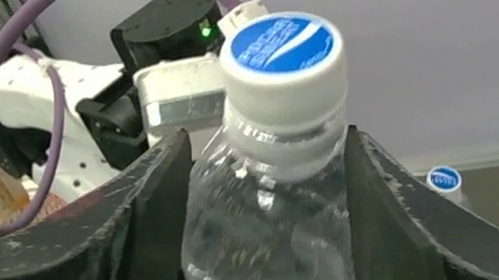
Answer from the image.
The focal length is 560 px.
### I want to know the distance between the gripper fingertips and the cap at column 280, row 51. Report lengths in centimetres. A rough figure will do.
3

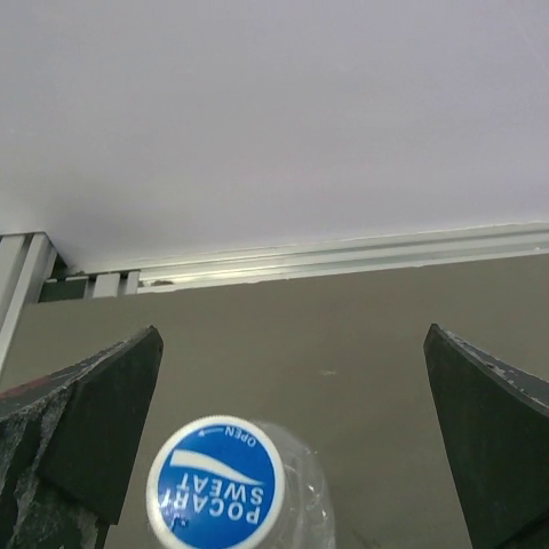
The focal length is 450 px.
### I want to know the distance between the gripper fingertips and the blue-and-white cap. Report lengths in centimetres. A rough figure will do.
6

